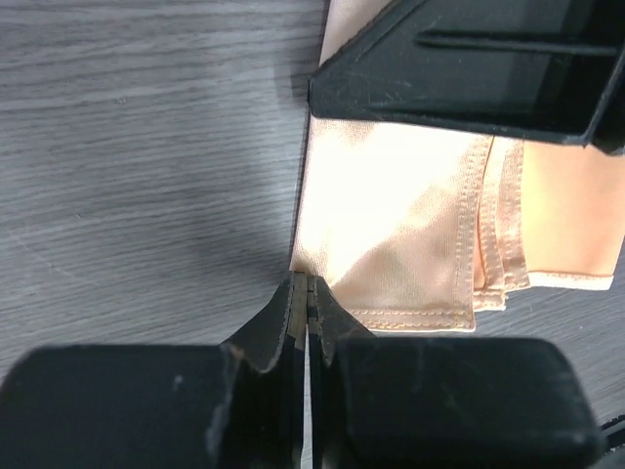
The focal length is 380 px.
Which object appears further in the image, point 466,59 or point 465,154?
point 465,154

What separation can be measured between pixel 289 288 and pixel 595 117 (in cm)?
10.0

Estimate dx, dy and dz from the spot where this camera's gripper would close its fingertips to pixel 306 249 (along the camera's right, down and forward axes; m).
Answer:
(0.001, -0.013, 0.000)

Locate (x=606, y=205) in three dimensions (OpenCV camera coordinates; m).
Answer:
(0.138, -0.015, 0.179)

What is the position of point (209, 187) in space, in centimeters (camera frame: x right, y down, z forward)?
(-3.5, -1.7, 13.0)

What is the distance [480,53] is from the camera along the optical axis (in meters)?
0.106

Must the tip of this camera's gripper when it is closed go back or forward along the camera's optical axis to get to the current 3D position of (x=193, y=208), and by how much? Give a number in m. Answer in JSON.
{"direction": "back", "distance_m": 0.019}

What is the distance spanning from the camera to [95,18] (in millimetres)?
104

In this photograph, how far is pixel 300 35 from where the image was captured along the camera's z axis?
0.410ft

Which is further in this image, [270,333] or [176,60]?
[176,60]

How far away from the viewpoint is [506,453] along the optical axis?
0.029 m

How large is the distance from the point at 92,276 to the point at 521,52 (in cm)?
14.7

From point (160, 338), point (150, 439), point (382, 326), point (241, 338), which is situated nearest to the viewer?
point (150, 439)

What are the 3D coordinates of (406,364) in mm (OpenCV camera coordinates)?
(8, 11, 33)

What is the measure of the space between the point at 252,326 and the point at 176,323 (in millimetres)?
61

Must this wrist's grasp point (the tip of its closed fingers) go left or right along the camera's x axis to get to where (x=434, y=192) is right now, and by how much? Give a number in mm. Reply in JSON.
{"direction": "right", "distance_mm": 54}

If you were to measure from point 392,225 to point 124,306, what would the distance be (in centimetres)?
10.6

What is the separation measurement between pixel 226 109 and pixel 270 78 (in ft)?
0.059

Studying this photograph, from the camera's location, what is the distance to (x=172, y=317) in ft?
0.458

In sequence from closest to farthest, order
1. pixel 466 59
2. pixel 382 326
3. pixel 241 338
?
pixel 241 338
pixel 466 59
pixel 382 326

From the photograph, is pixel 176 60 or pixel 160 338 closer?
pixel 176 60

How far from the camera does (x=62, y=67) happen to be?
0.105m

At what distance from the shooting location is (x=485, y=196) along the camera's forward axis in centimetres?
16.6

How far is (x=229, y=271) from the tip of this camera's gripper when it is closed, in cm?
2.9

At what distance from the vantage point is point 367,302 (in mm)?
165

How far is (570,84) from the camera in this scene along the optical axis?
0.107 meters

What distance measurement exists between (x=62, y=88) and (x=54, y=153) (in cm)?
1.9
